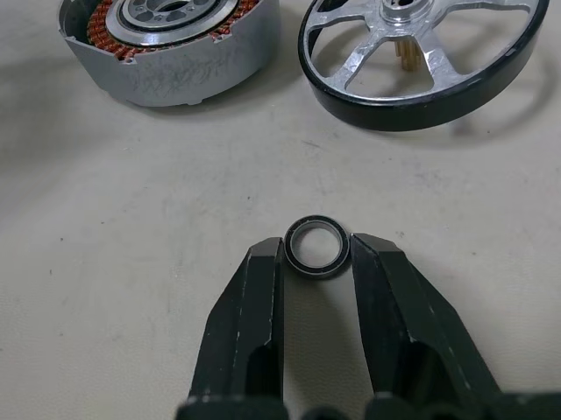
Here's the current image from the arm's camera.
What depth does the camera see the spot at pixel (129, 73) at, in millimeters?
Somewhere near 127 mm.
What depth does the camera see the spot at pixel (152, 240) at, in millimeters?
Somewhere near 113 mm.
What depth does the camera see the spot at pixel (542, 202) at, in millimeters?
Somewhere near 100 mm.
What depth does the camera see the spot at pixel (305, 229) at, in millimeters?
Somewhere near 107 mm.
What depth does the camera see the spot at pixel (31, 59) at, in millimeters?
Somewhere near 177 mm.
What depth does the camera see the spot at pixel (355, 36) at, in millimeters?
Somewhere near 146 mm.
